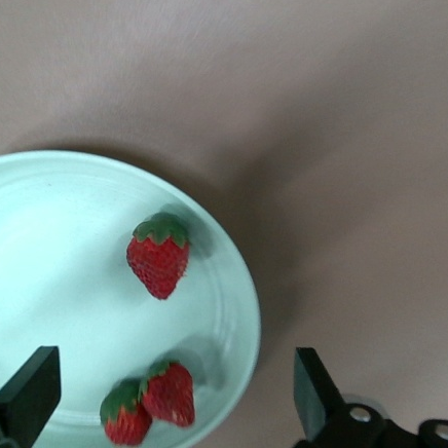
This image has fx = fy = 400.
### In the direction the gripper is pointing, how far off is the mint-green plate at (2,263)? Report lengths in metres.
0.06 metres.

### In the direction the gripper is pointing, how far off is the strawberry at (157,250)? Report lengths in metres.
0.03 metres.

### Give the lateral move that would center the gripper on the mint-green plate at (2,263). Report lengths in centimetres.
Left by 10 centimetres.

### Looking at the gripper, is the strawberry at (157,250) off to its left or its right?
Left.

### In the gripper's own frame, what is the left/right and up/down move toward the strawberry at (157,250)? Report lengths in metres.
Left by 0.01 metres, up by 0.04 metres.

